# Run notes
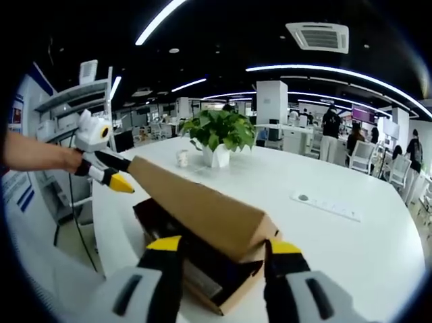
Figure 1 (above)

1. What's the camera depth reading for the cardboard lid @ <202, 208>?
~4.6 inches.
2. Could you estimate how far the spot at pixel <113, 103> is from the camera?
~167.8 inches.
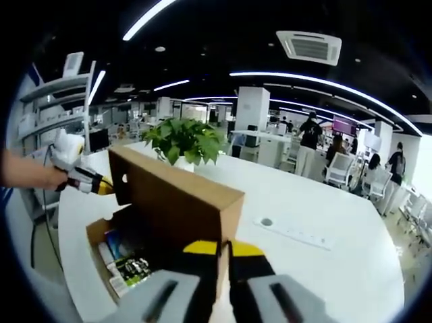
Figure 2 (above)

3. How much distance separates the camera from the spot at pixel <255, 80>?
~171.9 inches.
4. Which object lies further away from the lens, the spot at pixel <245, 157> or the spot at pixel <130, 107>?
The spot at pixel <130, 107>.
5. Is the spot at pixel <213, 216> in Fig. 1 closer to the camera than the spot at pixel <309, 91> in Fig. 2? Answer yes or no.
Yes.
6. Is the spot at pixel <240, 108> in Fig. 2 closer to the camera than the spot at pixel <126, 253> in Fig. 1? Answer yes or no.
No.
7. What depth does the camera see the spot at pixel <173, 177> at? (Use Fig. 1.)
~6.2 inches.
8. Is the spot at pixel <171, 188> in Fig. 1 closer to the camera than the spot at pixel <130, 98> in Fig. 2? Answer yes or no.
Yes.
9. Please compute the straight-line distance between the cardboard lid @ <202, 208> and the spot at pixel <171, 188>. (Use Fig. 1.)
~2.1 inches.
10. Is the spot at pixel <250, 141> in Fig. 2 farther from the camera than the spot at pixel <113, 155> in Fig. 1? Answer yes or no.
Yes.
